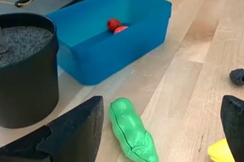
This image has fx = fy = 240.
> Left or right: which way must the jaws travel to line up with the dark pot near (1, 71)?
left
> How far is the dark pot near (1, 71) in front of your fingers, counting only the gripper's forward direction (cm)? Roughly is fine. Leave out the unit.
10
